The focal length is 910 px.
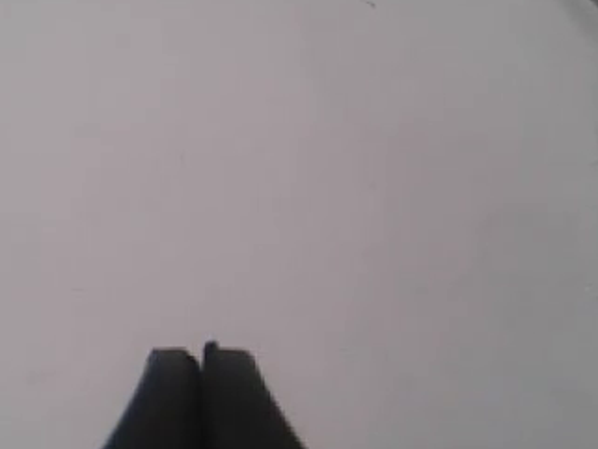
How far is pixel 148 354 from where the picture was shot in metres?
0.281

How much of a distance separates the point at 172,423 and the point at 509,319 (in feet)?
0.677

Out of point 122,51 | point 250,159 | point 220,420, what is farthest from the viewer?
point 122,51

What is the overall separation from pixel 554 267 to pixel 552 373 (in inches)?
1.59

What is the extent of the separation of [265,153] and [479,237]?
8.4 cm

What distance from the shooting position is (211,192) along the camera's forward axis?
1.080ft

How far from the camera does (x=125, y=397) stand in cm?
27.0

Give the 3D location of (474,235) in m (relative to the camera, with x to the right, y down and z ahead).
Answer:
(0.057, 0.003, 0.311)

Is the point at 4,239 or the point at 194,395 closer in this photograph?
the point at 194,395

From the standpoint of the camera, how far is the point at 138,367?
0.277 meters

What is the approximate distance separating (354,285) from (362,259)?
1.1 cm

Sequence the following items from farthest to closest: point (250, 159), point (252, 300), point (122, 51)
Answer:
1. point (122, 51)
2. point (250, 159)
3. point (252, 300)

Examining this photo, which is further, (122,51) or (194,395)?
(122,51)

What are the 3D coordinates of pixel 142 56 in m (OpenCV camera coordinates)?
(-0.068, -0.073, 0.391)

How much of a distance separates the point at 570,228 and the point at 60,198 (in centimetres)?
17.6

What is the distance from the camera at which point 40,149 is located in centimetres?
35.1

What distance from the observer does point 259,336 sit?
0.933 feet

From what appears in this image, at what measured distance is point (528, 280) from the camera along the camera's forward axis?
11.69 inches

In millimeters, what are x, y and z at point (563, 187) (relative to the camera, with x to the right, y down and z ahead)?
(88, -13, 325)

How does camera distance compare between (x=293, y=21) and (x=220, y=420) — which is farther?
(x=293, y=21)

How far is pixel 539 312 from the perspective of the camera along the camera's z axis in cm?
28.8

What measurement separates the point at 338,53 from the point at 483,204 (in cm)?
10.1

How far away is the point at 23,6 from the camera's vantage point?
0.426 meters
